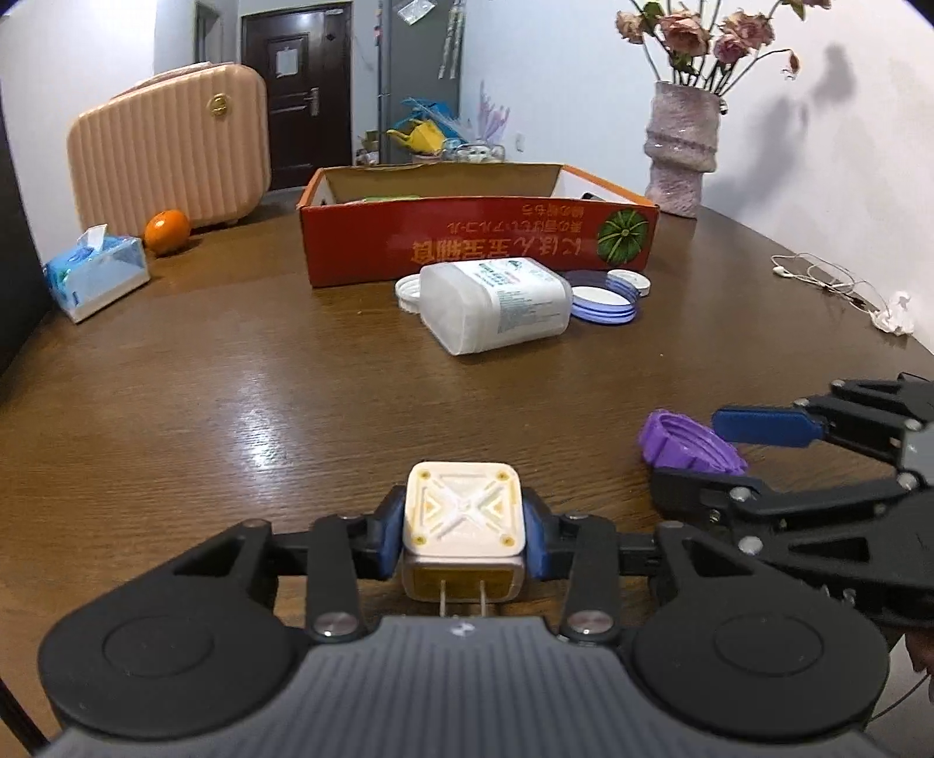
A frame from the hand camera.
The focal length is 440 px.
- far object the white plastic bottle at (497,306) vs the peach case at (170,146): peach case
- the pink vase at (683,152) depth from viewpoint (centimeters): 56.1
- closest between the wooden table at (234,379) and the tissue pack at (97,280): wooden table
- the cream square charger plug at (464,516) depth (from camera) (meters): 0.126
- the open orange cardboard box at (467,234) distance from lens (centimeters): 33.3
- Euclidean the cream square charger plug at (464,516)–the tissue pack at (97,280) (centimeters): 42.3
